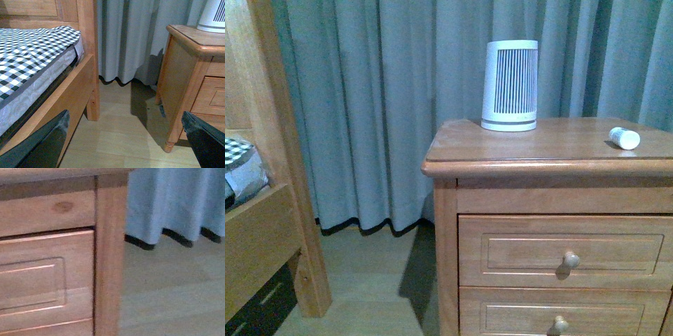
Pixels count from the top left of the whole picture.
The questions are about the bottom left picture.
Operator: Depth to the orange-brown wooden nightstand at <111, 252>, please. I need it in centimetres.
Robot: 45.5
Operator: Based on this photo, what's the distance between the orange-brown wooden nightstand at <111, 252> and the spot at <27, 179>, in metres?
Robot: 0.146
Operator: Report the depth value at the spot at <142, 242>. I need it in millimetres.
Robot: 1186
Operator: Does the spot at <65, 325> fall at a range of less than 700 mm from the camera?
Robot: yes
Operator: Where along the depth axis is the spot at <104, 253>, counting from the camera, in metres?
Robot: 0.453
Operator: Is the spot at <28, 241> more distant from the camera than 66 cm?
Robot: no
